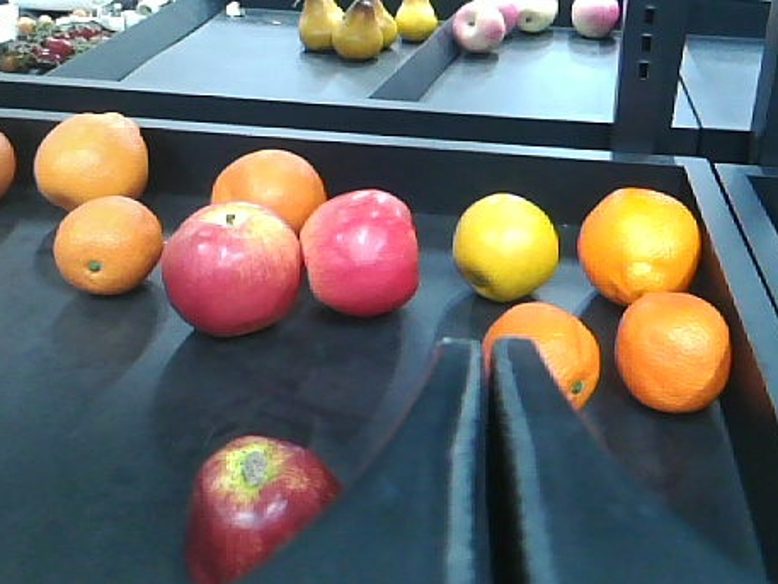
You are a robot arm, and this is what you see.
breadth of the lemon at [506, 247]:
8.0 centimeters.
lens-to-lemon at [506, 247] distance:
63.3 centimeters.
